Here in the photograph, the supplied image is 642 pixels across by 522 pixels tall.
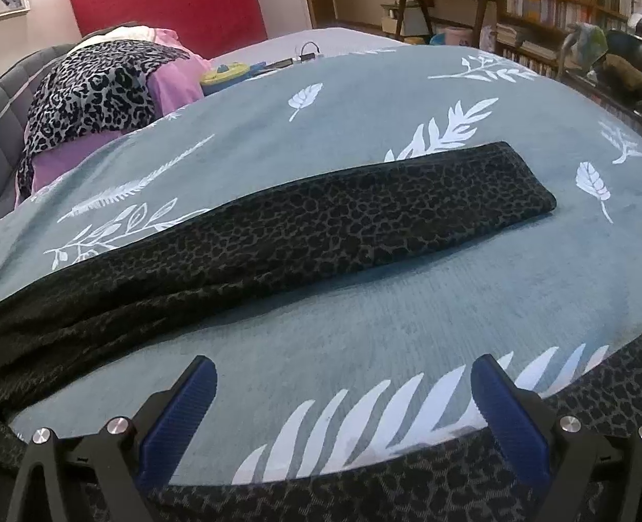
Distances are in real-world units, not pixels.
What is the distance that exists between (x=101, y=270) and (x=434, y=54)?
2.076ft

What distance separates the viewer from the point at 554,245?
0.678ft

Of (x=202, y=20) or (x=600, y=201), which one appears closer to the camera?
(x=600, y=201)

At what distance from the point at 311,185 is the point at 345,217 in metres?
0.057

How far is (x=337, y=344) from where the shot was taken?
19.7 centimetres

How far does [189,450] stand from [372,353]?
136 millimetres

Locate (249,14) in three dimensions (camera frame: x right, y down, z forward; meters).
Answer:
(-0.740, -2.411, 2.343)

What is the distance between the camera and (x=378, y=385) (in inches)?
6.83

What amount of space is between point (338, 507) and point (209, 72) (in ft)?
4.559

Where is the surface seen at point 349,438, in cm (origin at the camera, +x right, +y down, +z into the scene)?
(1.5, 9.9, 15.7)

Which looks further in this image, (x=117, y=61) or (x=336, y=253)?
(x=117, y=61)

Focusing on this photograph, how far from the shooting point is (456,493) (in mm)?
116

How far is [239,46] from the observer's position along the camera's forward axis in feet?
8.265

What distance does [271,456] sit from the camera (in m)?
0.157

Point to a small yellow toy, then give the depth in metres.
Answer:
(224, 74), 1.032 metres

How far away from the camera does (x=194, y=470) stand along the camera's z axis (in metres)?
0.155

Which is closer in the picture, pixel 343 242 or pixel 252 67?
pixel 343 242

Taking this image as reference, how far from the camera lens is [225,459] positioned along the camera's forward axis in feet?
0.519
